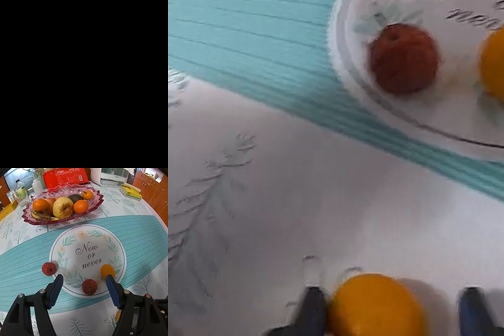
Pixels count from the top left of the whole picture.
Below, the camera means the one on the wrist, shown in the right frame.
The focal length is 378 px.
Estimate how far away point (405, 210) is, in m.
0.152
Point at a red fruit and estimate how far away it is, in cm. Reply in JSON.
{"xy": [404, 58], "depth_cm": 15.3}
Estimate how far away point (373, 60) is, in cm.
15.7
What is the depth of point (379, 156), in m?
0.163
